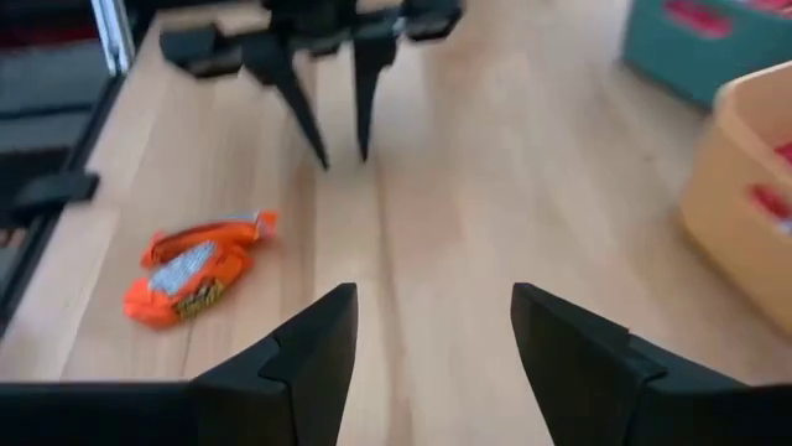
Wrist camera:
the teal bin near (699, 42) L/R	right
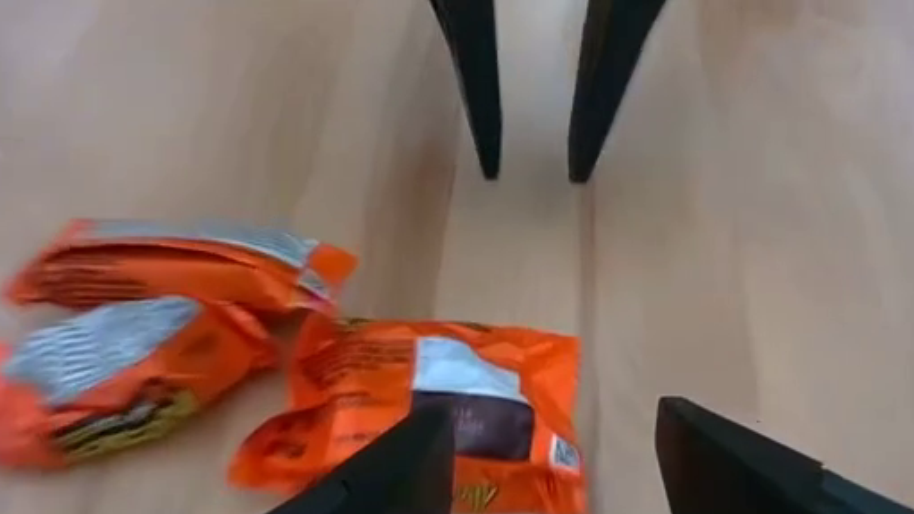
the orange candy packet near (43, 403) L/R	left
